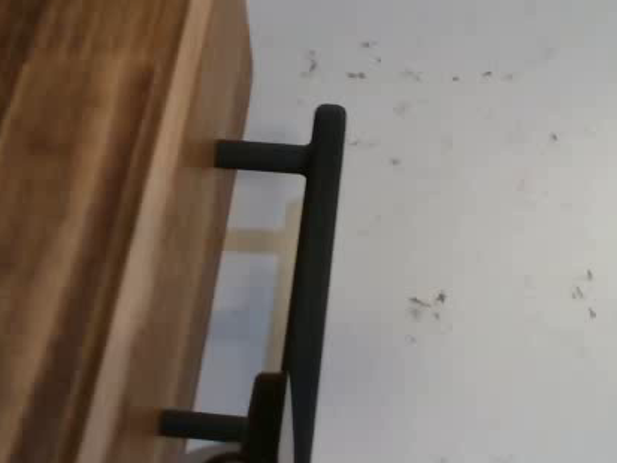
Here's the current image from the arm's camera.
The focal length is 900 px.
Pixel (429, 248) and pixel (121, 188): which one is nearer to the camera? Tell me briefly.
Comparing pixel (429, 248) with pixel (121, 188), the nearer to the camera is pixel (121, 188).
I want to know how far pixel (298, 293) is from the camera. Roughly is fine. Tell me briefly.
In camera coordinates, pixel (298, 293) has a depth of 37 cm.
the depth at pixel (268, 227)? Roughly is fine. Tell me briefly.
Measured from the camera, pixel (268, 227) is 45 cm away.
How far is pixel (429, 248) from pixel (268, 227)? Roughly is fine. Tell me briefly.
distance from pixel (429, 248) to pixel (268, 227) is roughly 8 cm
Which has the larger depth value, pixel (147, 426) or pixel (368, 241)? Tell me briefly.
Depth comparison of pixel (147, 426) and pixel (368, 241): the farther is pixel (368, 241).
Report the depth value at pixel (248, 206). Roughly is fine. Tell me briefly.
From the lens, pixel (248, 206) is about 46 cm away.
In the actual world, pixel (147, 426) is how far from pixel (298, 293)? Roughly is fine. Tell me briefly.
Going straight from pixel (147, 426) to pixel (298, 293) covers 9 cm.
